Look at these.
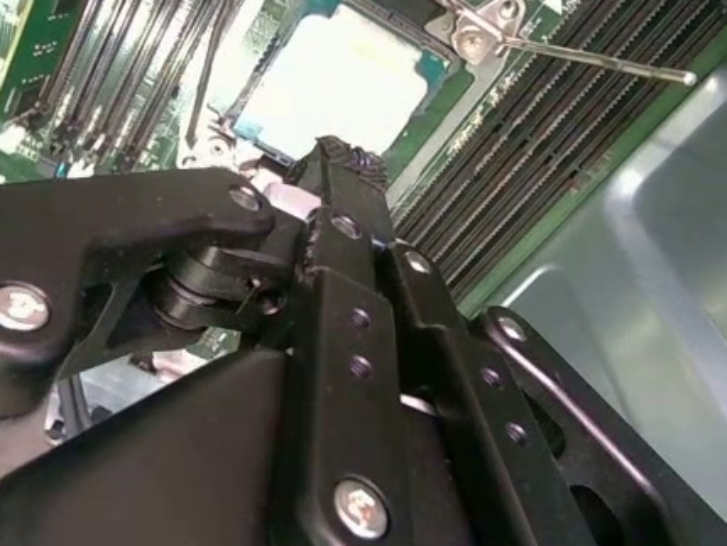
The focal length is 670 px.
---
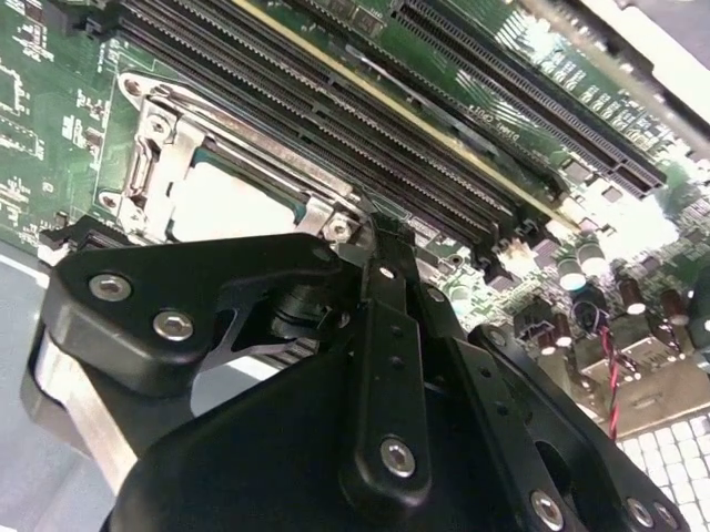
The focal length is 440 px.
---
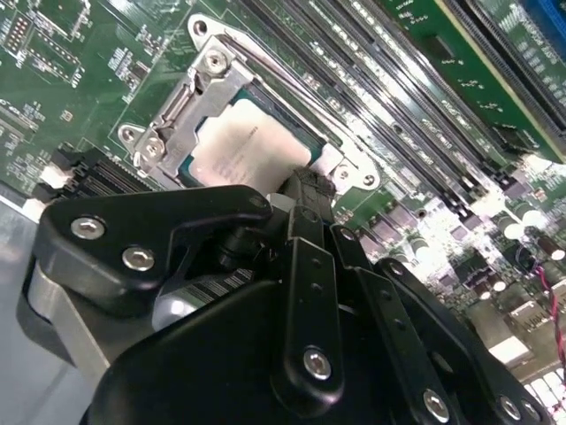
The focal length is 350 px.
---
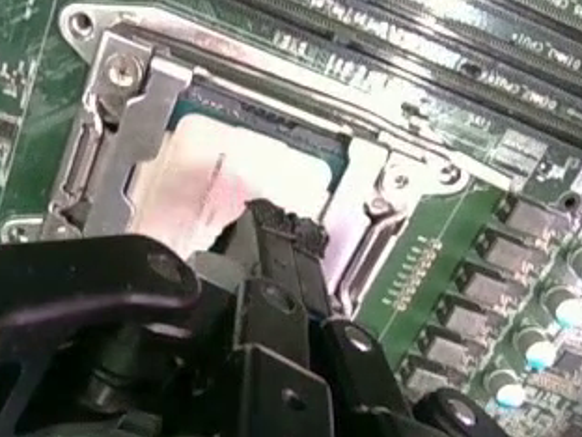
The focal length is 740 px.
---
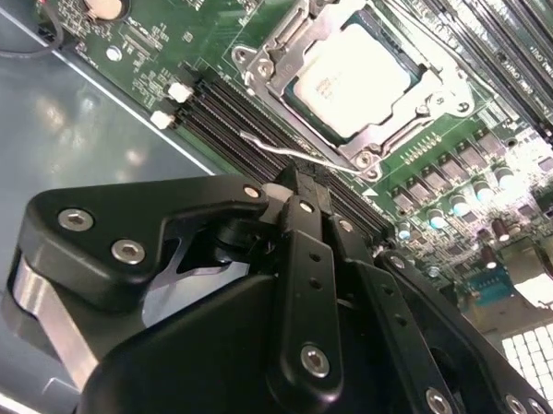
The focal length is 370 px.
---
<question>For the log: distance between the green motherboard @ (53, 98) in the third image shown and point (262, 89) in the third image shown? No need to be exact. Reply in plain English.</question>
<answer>It's about 91 millimeters.</answer>
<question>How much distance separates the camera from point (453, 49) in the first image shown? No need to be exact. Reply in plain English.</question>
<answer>195 millimeters from the camera.</answer>
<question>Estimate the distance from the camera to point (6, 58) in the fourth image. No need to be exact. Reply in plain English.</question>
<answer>169 millimeters or so.</answer>
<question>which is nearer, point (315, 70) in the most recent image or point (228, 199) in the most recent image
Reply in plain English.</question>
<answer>Going with point (228, 199) in the most recent image.</answer>
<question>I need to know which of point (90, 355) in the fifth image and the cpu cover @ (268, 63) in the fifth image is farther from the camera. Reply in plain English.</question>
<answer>The farther one is the cpu cover @ (268, 63) in the fifth image.</answer>
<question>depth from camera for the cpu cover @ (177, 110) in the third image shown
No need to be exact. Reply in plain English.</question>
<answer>Close to 143 millimeters.</answer>
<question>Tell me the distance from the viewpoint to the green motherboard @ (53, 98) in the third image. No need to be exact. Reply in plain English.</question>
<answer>Maybe 150 millimeters.</answer>
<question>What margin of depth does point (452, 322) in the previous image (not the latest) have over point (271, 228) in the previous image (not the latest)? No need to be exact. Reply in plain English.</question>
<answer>It's 50 millimeters deeper.</answer>
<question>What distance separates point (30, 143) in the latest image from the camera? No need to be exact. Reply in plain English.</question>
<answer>Depth: 218 millimeters.</answer>
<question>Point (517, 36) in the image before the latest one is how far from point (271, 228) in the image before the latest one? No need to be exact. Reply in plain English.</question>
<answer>Just about 74 millimeters.</answer>
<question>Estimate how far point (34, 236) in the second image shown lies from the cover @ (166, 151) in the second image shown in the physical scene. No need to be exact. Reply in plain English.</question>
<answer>They're about 104 millimeters apart.</answer>
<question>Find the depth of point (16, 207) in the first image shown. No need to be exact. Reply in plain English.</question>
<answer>About 77 millimeters from the camera.</answer>
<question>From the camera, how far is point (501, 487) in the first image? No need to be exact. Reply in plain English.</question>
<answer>Depth: 79 millimeters.</answer>
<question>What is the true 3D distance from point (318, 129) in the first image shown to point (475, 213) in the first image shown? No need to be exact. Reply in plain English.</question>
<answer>I get 64 millimeters.</answer>
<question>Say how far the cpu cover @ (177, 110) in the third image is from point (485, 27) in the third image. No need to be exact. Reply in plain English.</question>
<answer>About 119 millimeters.</answer>
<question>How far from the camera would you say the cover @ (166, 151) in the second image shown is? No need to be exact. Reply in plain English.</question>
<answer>148 millimeters from the camera.</answer>
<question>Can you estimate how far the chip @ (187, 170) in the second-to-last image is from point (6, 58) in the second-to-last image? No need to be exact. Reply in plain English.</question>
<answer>My estimate is 49 millimeters.</answer>
